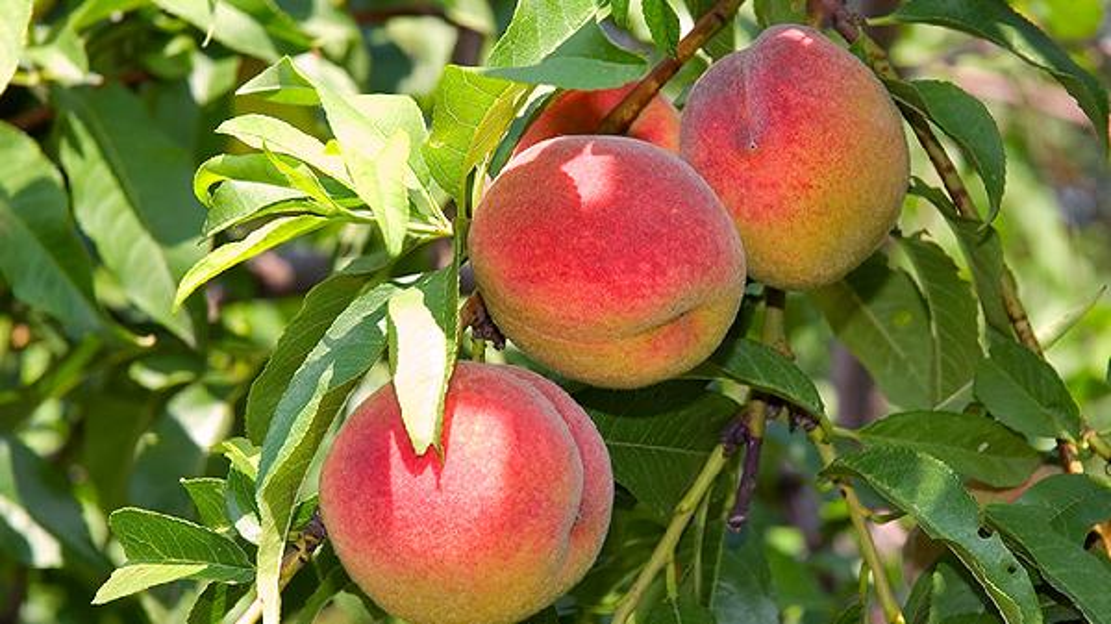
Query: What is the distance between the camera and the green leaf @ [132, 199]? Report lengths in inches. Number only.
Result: 35.8
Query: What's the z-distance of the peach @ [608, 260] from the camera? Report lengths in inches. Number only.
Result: 26.1
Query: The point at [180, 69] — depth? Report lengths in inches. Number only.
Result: 38.4
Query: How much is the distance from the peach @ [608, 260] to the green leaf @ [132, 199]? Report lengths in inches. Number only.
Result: 11.6
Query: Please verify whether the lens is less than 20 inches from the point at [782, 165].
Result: Nope
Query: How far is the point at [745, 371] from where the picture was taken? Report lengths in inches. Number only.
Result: 29.4
